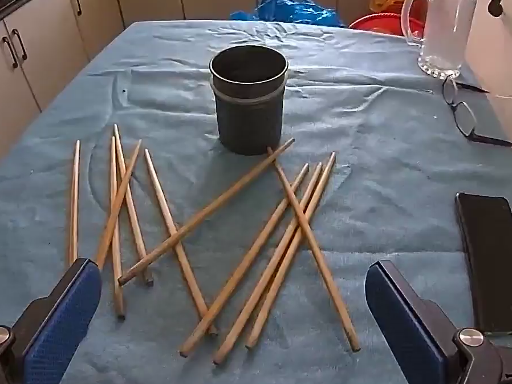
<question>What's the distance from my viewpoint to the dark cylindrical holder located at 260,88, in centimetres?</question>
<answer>Roughly 33.2 centimetres</answer>
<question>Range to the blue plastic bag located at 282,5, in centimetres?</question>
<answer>Roughly 95.4 centimetres</answer>
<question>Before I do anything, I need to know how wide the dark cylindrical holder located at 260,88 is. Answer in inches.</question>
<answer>Roughly 2.7 inches</answer>
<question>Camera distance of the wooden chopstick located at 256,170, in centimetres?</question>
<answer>Roughly 36.3 centimetres</answer>
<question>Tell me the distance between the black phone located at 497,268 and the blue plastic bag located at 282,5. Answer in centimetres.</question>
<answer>Roughly 90.7 centimetres</answer>
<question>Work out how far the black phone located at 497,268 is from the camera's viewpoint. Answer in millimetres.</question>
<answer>Roughly 255 millimetres</answer>
